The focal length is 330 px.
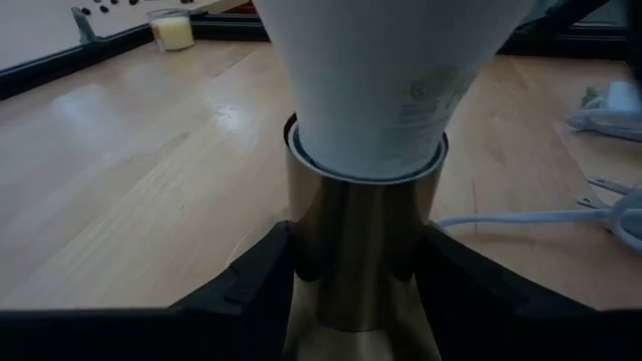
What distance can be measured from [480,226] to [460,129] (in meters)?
0.094

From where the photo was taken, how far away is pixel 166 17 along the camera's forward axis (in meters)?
0.404

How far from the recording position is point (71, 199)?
17.6cm

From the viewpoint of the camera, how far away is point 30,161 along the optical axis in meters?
0.208

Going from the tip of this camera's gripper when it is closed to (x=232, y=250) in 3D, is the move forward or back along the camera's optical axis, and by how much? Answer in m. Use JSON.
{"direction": "forward", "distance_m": 0.033}

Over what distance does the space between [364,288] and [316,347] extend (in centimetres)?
2.8

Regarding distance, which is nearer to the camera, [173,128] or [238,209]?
[238,209]

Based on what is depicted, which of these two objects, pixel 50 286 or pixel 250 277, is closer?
pixel 250 277

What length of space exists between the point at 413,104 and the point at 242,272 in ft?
0.165

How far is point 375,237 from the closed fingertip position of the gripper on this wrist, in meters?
0.031

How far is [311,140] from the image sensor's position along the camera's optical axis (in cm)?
7.4

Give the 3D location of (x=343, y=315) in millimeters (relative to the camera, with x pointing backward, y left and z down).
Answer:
(-101, -6, 41)

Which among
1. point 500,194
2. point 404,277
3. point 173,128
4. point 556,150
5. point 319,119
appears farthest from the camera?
point 173,128

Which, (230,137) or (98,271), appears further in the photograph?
(230,137)

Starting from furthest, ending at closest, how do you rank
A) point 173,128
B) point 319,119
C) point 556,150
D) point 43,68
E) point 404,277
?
point 43,68
point 173,128
point 556,150
point 404,277
point 319,119

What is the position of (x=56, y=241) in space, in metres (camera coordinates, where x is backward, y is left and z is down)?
(-0.151, 0.126, 0.028)

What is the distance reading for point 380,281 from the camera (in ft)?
0.297

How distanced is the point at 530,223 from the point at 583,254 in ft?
0.075

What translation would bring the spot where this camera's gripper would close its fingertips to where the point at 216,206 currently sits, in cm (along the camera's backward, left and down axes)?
(-5.6, 6.5, -0.7)

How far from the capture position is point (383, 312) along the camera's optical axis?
101 mm

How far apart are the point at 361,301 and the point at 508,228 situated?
0.306 feet

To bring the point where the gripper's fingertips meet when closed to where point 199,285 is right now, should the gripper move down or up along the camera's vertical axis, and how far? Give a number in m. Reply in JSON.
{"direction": "down", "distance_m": 0.022}

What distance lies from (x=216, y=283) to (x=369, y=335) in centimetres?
6.1

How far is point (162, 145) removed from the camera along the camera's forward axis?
217 millimetres

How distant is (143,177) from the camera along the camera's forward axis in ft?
0.616

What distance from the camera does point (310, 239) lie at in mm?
87

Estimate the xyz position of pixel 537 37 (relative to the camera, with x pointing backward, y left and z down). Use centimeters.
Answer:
(-33.7, -22.5, -15.2)
